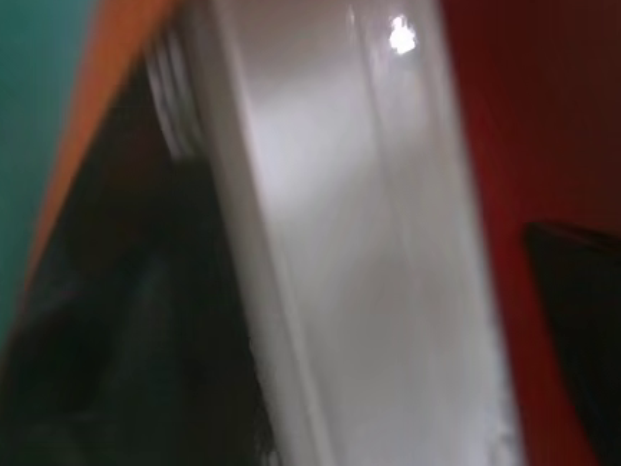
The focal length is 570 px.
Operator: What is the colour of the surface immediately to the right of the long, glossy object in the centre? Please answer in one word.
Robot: Red
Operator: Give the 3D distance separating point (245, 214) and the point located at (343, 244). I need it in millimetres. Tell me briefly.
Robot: It comes to 13 millimetres.
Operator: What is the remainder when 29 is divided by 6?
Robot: The remainder when 29 is divided by 6 is 5.
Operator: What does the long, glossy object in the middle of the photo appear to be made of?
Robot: It appears to be made of smooth, shiny plastic or painted metal, although the blur makes this uncertain.
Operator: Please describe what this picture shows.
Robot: The picture is a blurry close-up of a long, pale, glossy object standing at a slant between dark, red, orange and green areas.
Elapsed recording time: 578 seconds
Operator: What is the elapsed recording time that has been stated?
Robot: The stated elapsed recording time is 578 seconds.
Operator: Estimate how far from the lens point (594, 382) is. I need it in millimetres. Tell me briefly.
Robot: 76 millimetres from the camera.
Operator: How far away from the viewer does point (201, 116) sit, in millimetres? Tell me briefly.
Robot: Roughly 68 millimetres.
